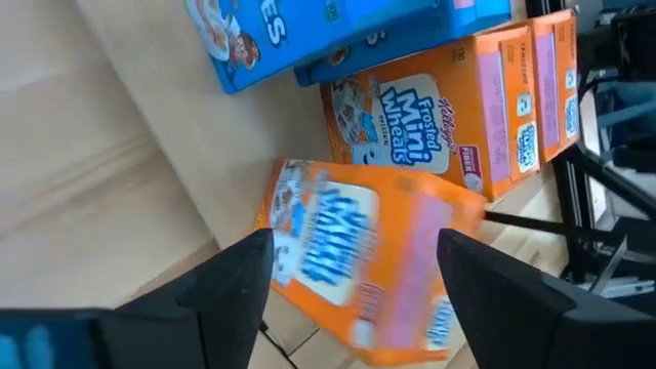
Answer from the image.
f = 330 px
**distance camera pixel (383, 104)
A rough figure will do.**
About 18 centimeters

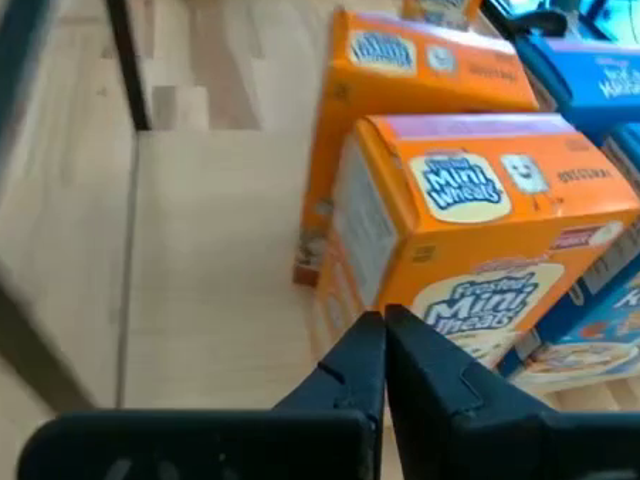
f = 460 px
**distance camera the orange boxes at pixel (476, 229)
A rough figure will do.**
About 11 centimeters

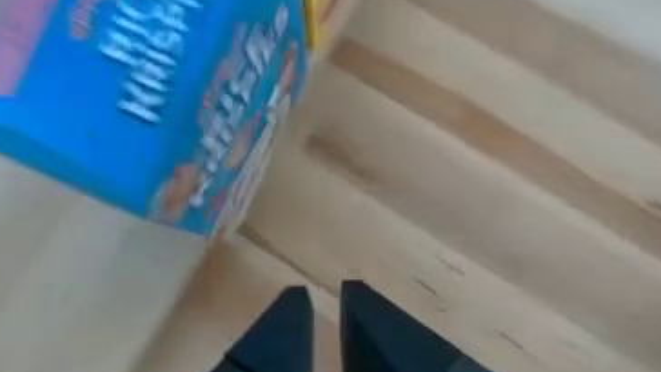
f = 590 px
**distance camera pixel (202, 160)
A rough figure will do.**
About 14 centimeters

